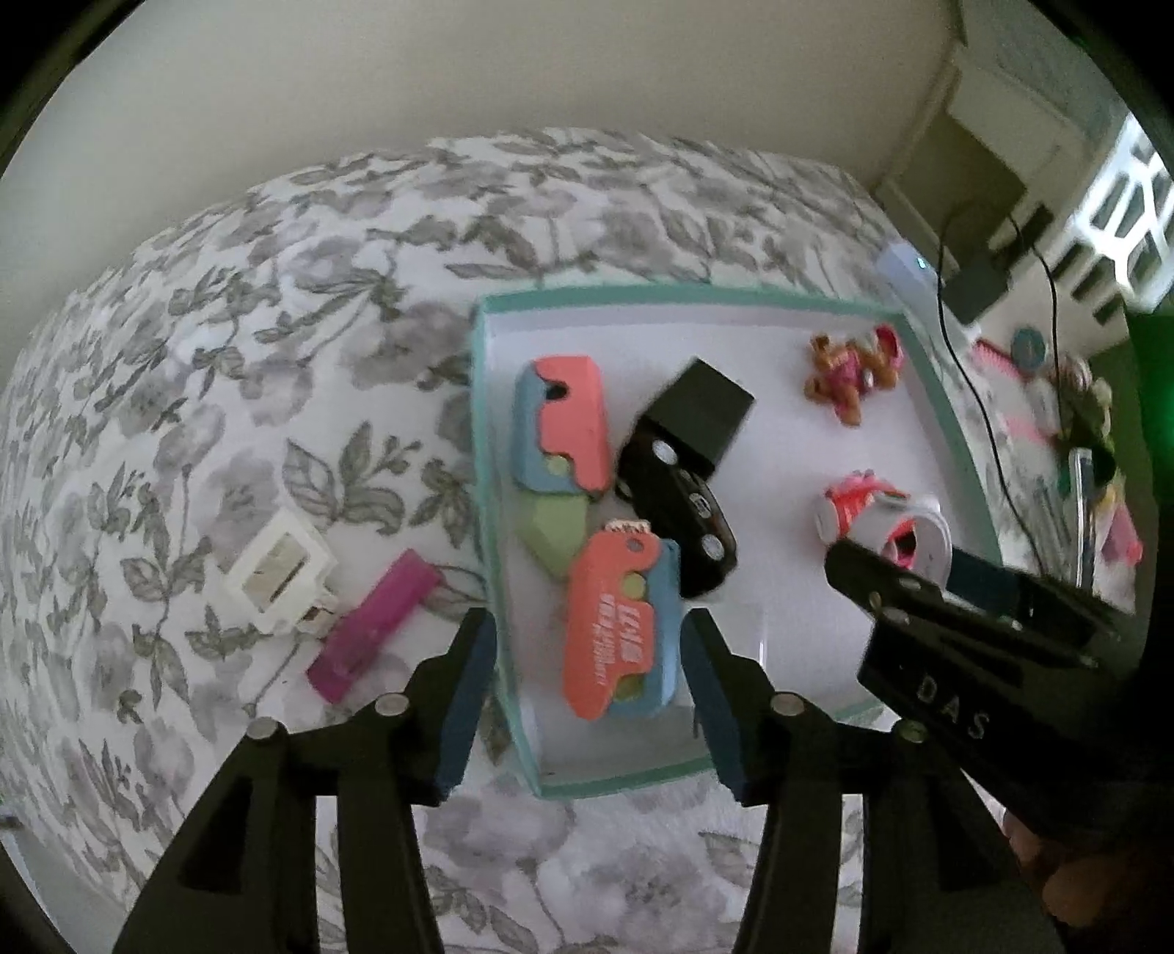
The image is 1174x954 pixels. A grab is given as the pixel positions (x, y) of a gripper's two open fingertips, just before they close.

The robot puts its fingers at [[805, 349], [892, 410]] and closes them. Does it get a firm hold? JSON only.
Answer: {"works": true}

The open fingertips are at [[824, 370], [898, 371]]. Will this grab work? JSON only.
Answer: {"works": false, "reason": "slips"}

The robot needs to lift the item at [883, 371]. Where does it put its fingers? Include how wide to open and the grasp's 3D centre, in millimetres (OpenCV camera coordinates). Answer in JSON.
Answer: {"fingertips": [[816, 343], [876, 420]], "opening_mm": 62, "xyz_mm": [164, -78, 241]}

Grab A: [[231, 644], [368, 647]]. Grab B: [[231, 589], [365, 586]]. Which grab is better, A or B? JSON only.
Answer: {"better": "B", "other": "slips"}

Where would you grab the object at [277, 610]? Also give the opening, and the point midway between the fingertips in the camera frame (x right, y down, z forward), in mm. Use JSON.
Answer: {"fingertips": [[238, 613], [347, 523]], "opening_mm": 78, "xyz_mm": [-141, 31, 180]}

